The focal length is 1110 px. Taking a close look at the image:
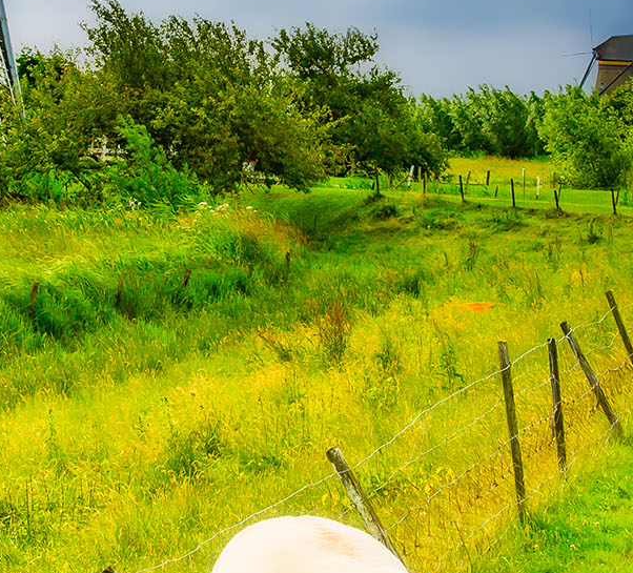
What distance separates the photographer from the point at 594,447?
40.0 ft

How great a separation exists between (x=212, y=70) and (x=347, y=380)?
25129 mm

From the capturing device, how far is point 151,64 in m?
41.0

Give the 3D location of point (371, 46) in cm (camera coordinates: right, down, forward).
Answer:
(279, -1213, 5583)

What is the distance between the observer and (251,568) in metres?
5.12

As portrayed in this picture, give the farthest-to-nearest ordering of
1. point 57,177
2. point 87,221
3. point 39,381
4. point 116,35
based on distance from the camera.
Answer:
point 116,35
point 57,177
point 87,221
point 39,381

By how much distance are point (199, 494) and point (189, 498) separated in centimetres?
21

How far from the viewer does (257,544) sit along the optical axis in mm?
5265

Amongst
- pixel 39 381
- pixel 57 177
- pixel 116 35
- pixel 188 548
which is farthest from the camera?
pixel 116 35

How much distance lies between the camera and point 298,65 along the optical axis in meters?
55.4

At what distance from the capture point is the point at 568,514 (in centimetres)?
1041

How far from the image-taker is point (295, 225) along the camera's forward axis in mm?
41561

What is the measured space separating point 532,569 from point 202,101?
32243 millimetres

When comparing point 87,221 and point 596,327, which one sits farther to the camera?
point 87,221

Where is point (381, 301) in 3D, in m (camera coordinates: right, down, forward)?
(1.57, 0.34, 27.10)

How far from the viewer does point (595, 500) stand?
1086cm

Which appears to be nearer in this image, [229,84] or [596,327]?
[596,327]

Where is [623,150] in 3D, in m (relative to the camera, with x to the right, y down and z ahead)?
(13.19, -5.86, 47.85)

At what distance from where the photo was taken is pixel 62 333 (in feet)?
72.0

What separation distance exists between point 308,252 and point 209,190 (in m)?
4.98

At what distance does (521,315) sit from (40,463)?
38.4 feet

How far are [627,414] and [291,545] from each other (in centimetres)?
934

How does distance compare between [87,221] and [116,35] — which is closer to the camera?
[87,221]
